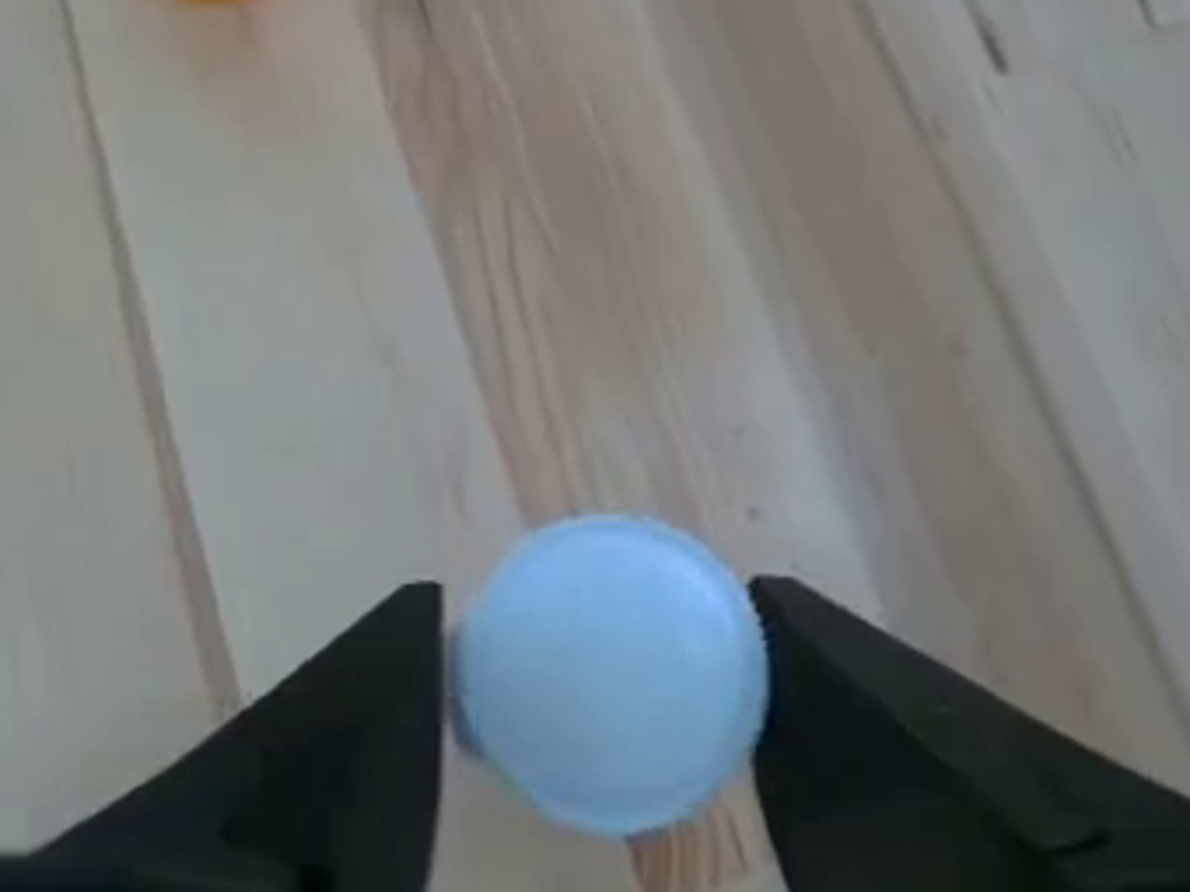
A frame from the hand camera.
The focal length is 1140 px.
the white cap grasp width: 1.0 inches
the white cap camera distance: 3.7 inches
